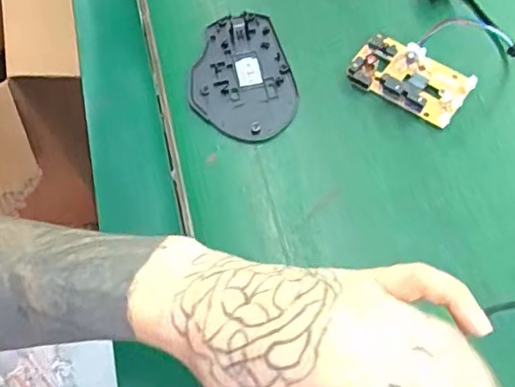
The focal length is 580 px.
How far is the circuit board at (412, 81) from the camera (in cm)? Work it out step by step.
Opposite edges: (357, 51), (462, 105)
Physical size ≈ 8.2 cm
Size in the image = √((462 - 357)² + (105 - 51)²) = 118 px
Distance from the camera = focal length · physical size / size in the image = 580 · 8.2 / 118 = 40.3 cm
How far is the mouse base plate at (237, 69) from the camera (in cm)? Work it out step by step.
Opposite edges: (245, 11), (245, 142)
Physical size ≈ 9.4 cm
Size in the image = 142 - 11 = 131 px
Distance from the camera = focal length · physical size / size in the image = 580 · 9.4 / 131 = 41.6 cm
